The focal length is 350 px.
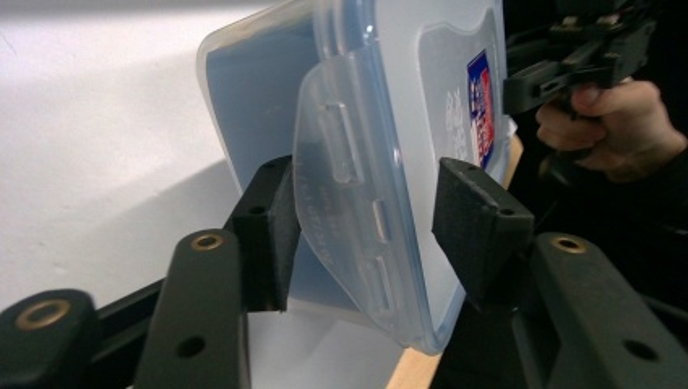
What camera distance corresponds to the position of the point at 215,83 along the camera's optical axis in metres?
0.133

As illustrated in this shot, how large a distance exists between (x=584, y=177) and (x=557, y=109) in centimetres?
9.4

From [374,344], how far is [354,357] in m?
0.014

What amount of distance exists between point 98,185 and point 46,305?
9.1 cm

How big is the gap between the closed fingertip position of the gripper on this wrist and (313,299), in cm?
6.5

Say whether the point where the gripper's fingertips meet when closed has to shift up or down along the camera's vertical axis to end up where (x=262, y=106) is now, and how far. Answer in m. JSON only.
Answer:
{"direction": "up", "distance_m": 0.033}

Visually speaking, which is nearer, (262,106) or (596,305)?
(596,305)

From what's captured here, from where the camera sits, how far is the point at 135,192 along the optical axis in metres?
0.139

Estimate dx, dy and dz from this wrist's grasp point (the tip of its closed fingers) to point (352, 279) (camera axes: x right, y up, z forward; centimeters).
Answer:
(-0.7, -2.8, 1.1)

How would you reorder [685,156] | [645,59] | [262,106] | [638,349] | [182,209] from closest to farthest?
[638,349], [262,106], [182,209], [645,59], [685,156]

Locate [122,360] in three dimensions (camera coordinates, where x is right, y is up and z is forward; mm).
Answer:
(-39, -30, 62)

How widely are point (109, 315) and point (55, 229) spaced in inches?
2.99

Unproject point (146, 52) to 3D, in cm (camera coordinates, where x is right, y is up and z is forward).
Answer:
(-10.1, 7.3, 18.0)

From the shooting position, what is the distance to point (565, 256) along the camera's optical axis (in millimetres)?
67

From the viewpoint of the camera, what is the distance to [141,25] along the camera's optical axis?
18.7cm

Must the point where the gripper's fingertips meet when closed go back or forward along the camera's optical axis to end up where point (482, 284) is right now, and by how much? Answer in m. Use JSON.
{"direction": "back", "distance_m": 0.030}

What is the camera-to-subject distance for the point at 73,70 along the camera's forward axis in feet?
0.496

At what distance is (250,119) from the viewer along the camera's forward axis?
13.2 cm

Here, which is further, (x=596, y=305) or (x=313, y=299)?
(x=313, y=299)

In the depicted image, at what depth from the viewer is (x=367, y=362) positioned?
0.524ft

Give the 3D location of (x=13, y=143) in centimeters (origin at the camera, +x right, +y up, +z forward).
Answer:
(-11.7, 1.8, 12.4)

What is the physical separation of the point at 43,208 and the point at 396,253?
11.9cm

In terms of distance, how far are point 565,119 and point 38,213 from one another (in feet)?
1.084

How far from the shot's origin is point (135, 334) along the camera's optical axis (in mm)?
65

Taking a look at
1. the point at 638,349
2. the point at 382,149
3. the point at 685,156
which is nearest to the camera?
the point at 638,349

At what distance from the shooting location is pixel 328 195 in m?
0.111

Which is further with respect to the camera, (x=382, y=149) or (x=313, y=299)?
(x=313, y=299)
